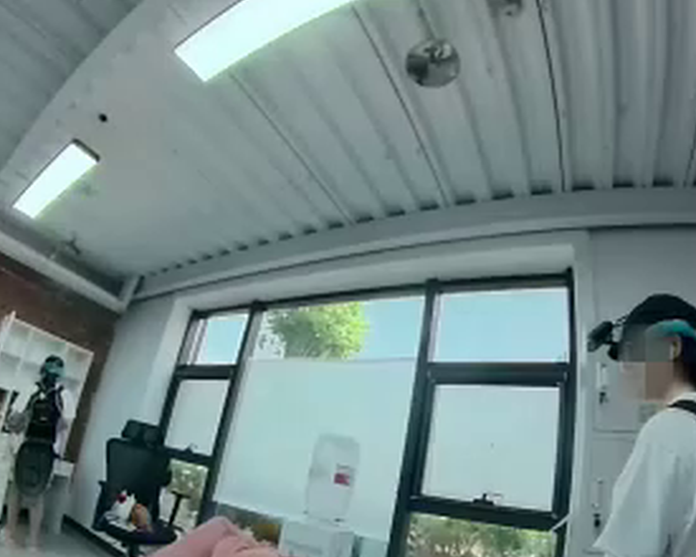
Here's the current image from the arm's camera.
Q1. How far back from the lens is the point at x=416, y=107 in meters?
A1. 2.47

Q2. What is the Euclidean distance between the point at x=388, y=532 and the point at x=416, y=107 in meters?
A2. 2.91

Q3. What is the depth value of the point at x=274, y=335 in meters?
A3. 4.06

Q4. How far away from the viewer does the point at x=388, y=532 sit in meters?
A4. 2.36

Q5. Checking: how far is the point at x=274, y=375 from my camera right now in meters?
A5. 3.76

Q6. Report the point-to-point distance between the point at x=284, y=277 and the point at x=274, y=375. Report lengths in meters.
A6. 0.99

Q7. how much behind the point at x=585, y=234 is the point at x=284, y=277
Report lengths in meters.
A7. 1.20

